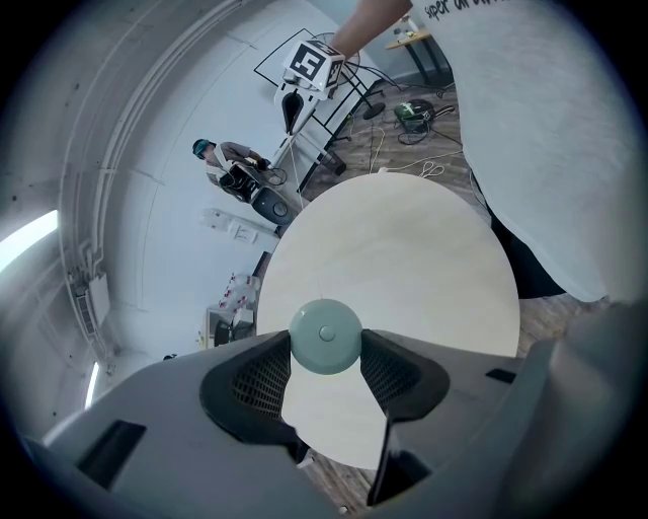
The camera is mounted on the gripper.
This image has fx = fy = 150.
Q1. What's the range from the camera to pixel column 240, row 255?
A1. 2.66m.

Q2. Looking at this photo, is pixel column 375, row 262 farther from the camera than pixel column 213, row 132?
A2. No.

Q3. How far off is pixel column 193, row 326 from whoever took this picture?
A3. 2.76m.

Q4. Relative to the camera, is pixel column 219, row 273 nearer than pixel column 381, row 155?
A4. No.

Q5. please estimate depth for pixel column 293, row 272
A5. 0.67m.

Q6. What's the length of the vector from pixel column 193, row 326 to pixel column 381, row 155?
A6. 4.81m.

